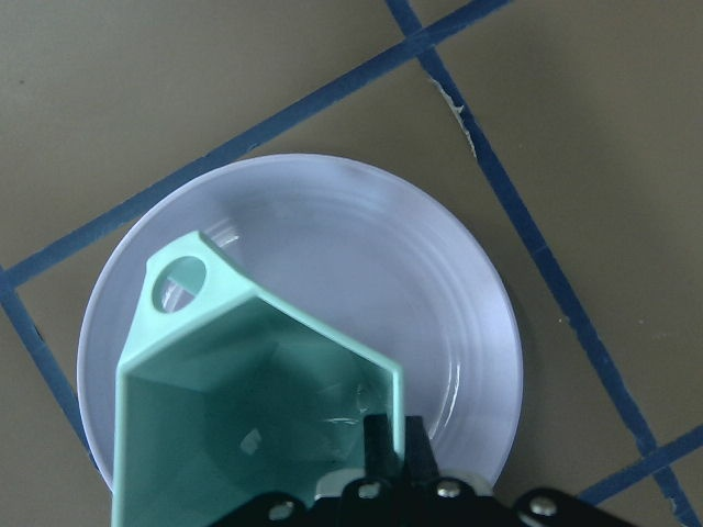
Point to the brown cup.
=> I'd need a view that shows the brown cup, and this one doesn't.
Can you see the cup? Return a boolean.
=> true
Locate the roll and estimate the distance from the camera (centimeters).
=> No roll in view, so I can't say.
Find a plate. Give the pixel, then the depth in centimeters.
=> [439, 286], 24.4 cm
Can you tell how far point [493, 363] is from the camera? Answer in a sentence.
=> Point [493, 363] has a depth from the camera of 23.6 cm.
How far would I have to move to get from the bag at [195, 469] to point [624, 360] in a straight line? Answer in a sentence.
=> I can't find the bag in this picture.
